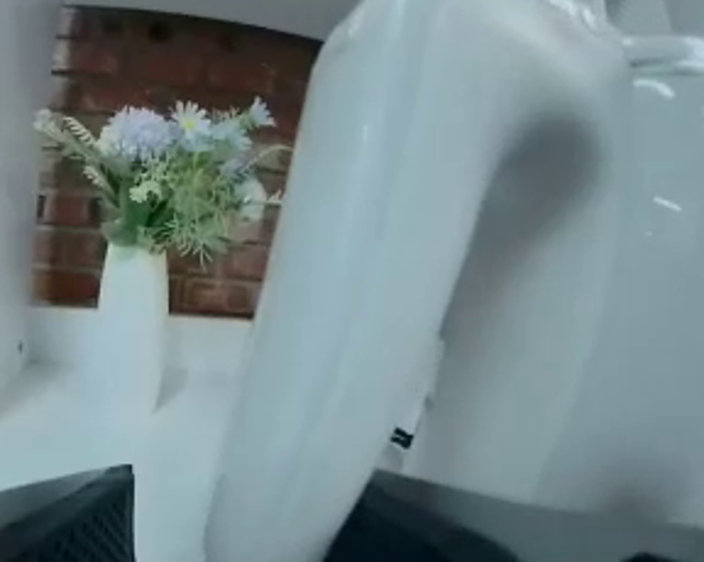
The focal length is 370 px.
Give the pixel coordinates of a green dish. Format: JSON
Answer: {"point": null}
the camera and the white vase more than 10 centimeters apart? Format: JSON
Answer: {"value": true}
